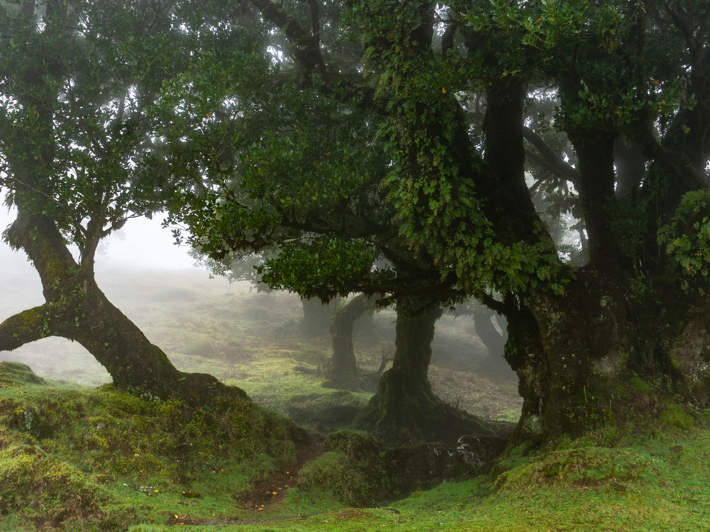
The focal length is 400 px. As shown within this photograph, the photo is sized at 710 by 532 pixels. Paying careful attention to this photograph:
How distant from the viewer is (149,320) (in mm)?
38014

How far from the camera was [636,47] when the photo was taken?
8478mm

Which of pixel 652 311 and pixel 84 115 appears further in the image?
pixel 84 115

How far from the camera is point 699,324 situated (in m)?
8.11

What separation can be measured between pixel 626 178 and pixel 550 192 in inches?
207

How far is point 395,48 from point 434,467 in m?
10.5

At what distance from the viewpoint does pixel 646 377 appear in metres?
8.31

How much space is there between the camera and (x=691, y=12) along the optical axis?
9.19m

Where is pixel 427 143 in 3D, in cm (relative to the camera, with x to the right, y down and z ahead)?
(152, -258, 838)

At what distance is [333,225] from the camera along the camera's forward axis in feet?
31.5

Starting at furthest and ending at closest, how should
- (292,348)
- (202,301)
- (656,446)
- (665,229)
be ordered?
1. (202,301)
2. (292,348)
3. (665,229)
4. (656,446)

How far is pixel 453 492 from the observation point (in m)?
8.33

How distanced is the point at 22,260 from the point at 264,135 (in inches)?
3339

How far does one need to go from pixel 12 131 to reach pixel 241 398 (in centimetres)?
899

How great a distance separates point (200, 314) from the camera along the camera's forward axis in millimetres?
40505

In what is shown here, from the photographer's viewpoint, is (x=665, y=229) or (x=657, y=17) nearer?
(x=665, y=229)

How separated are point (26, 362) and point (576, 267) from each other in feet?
111

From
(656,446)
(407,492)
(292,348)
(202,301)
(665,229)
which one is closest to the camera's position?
(656,446)

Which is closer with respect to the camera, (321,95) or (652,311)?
(652,311)

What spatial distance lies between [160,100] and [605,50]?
10516 millimetres

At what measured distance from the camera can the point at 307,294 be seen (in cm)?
812

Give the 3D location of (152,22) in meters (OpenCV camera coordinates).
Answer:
(-6.76, -8.13, 13.42)

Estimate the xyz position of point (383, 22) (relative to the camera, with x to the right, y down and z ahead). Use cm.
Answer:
(59, -498, 816)
